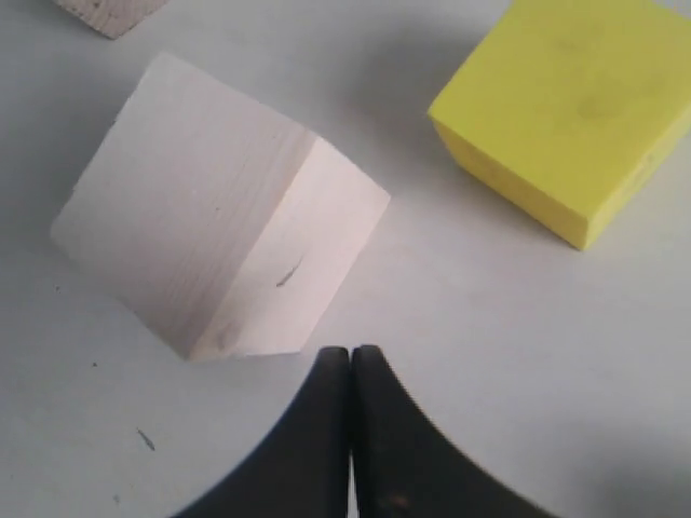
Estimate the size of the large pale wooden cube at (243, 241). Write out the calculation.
True span ≈ 10.9 cm
Edge pixels: (99, 152), (332, 296)
Span in the image = √((332 - 99)² + (296 - 152)²) = 274 px
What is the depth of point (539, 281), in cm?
20.4
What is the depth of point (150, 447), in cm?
26.0
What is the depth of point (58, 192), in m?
0.317
